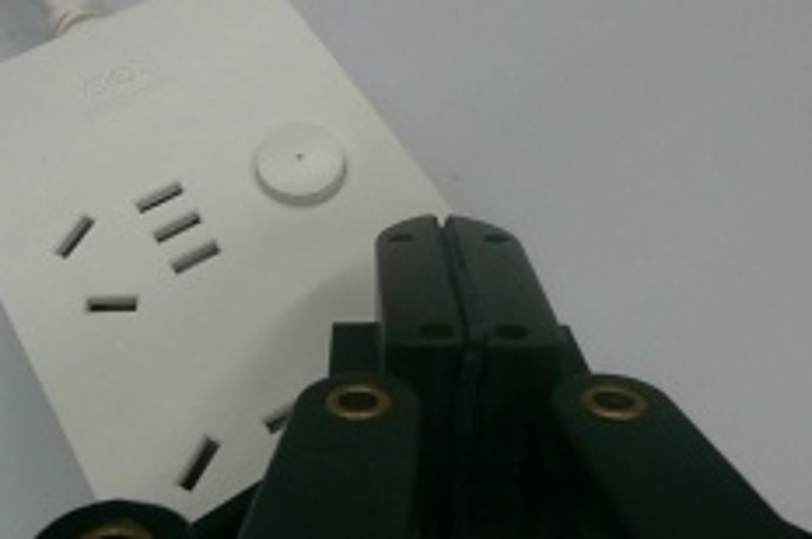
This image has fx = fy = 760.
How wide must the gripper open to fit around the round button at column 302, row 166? 1.4 cm
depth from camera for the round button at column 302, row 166 12.1 cm
